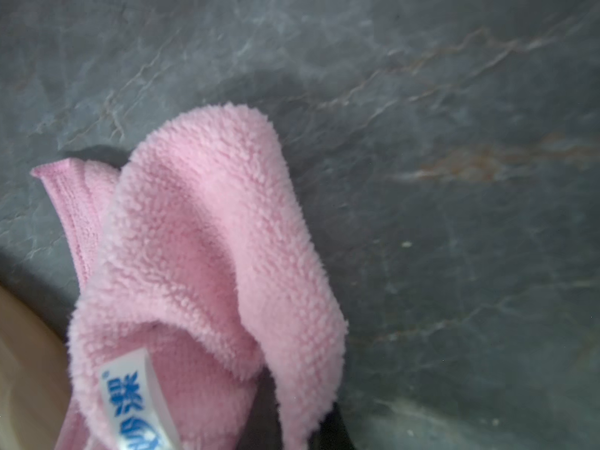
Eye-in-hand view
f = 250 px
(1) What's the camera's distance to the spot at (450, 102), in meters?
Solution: 0.080 m.
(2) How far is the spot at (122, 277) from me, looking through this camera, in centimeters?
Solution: 7.2 cm.
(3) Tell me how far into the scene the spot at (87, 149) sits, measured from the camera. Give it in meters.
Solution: 0.129 m.
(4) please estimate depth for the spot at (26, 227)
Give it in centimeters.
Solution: 15.1 cm.
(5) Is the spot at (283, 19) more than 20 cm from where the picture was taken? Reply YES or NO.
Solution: NO.
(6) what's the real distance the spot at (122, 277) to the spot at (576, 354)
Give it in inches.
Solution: 5.4 in.
